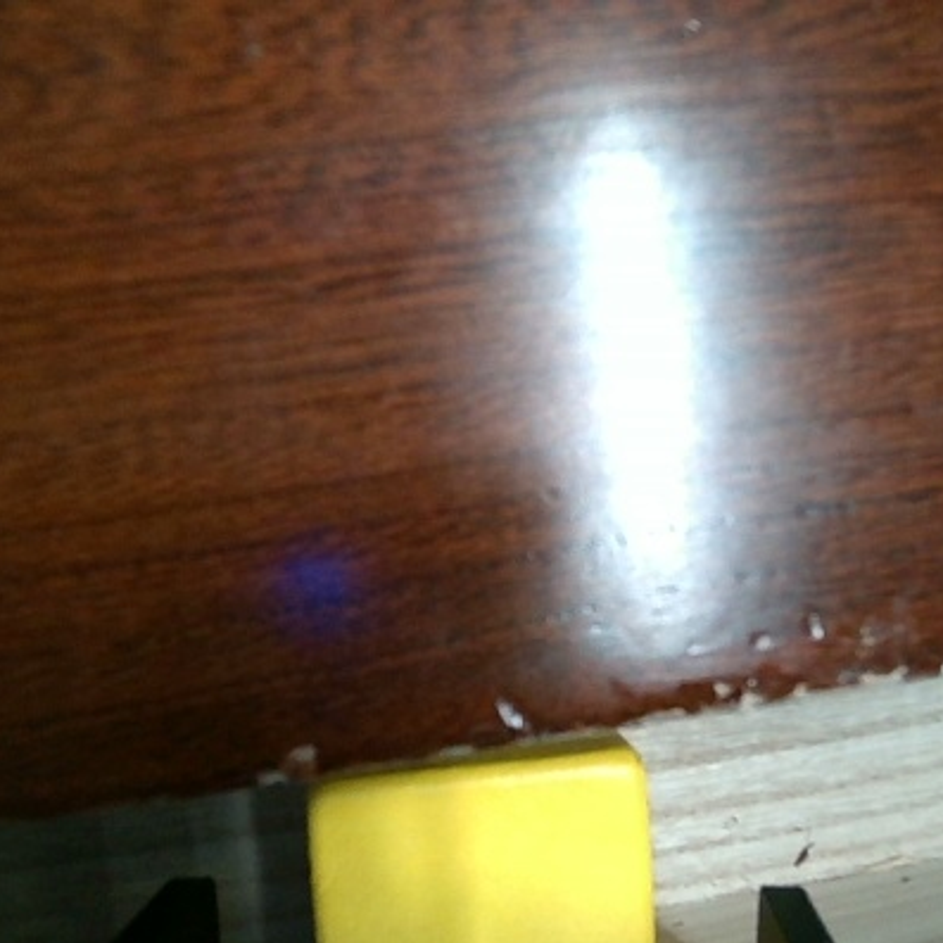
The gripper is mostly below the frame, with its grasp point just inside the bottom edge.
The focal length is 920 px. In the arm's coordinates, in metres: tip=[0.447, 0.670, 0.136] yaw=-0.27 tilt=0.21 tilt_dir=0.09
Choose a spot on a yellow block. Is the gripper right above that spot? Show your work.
Yellow block: pixel (481, 915)
Going straight down, the gripper lands at: (496, 908)
Offset right in the picture ≈ -0.006 m
Offset up in the picture ≈ 0.011 m
Picture right, in the arm's axes = (cos(yaw), sin(yaw)) = (cos(-0.27), sin(-0.27)) = (0.964, -0.267)
Picture up, in the arm's axes = (-sin(yaw), cos(yaw)) = (0.267, 0.964)
Move = offset right × picture right + offset up × picture up = -0.006 × (0.964, -0.267) + 0.011 × (0.267, 0.964) = (-0.003, 0.012) m
Target = tip + move = (0.447, 0.670) + (-0.003, 0.012) = (0.444, 0.682) m
Length of the move = √((-0.003)² + 0.012²) = 0.012 m
Lined up (within 0.02 m)? 0.012 < 0.02, so yes
